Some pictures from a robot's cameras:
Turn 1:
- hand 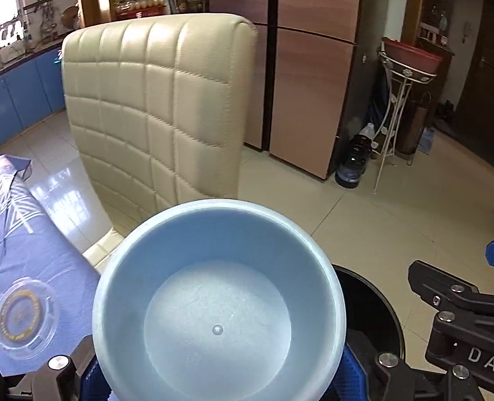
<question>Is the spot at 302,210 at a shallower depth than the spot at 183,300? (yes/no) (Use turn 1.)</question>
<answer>No.</answer>
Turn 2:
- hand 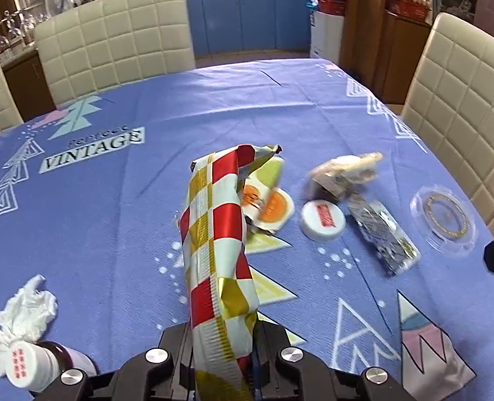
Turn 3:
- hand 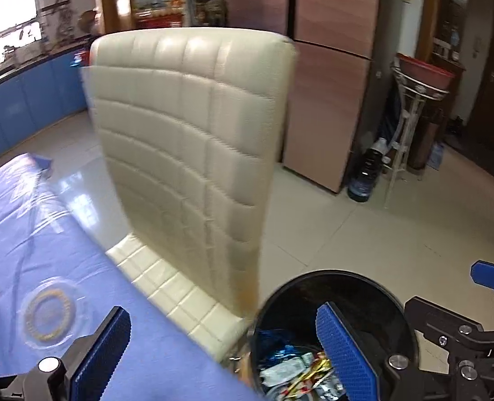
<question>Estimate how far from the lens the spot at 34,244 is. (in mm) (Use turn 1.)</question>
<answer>~263 millimetres.</answer>
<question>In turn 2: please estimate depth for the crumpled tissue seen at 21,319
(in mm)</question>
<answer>~165 millimetres.</answer>
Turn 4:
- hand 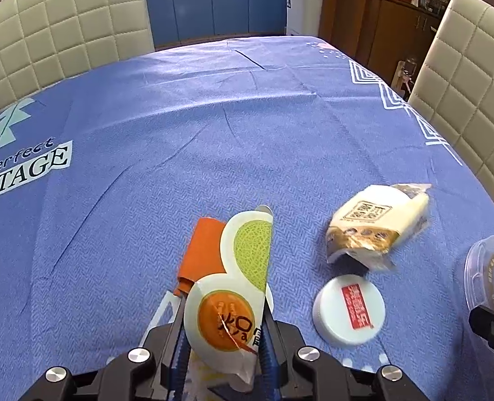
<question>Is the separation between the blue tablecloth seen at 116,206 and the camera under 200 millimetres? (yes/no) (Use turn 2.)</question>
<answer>No.</answer>
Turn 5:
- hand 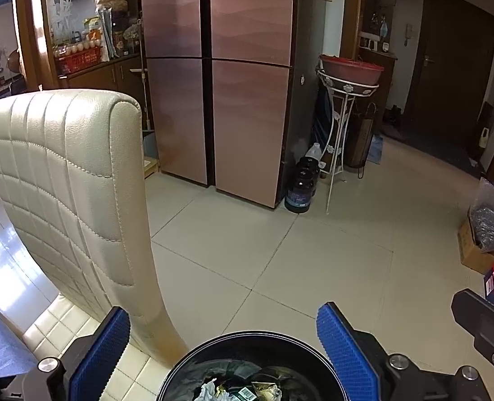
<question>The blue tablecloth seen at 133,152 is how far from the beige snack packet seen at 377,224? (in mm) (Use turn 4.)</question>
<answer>~191 millimetres.</answer>
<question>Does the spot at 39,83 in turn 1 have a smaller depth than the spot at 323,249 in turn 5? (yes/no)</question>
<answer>No.</answer>
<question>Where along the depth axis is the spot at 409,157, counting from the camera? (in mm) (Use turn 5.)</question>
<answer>~2395 millimetres.</answer>
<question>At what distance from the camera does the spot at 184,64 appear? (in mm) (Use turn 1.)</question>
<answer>~246 millimetres.</answer>
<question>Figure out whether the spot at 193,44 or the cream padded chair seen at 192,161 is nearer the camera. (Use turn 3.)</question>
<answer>The spot at 193,44.</answer>
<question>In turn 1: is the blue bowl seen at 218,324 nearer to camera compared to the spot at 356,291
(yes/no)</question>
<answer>Yes.</answer>
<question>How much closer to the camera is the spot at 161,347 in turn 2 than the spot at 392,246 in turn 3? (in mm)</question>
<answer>1231 millimetres.</answer>
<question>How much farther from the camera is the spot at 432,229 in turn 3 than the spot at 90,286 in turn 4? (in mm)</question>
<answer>1283 millimetres.</answer>
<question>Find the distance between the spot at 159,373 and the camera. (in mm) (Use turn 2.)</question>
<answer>~65 millimetres.</answer>
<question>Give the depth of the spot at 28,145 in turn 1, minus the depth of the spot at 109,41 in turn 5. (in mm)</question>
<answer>639 millimetres.</answer>
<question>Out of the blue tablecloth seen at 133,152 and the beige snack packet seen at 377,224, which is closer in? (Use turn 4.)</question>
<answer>The beige snack packet.</answer>
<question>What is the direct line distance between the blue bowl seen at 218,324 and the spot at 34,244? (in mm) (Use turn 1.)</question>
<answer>~292 millimetres.</answer>
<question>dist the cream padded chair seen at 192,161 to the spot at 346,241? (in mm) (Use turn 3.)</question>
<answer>~1140 millimetres.</answer>
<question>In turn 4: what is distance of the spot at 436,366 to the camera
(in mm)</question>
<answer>~115 millimetres.</answer>
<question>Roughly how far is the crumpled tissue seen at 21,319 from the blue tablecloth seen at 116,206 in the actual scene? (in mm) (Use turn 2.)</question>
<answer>~153 millimetres.</answer>
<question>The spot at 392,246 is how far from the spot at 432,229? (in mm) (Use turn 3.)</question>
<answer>~399 millimetres.</answer>
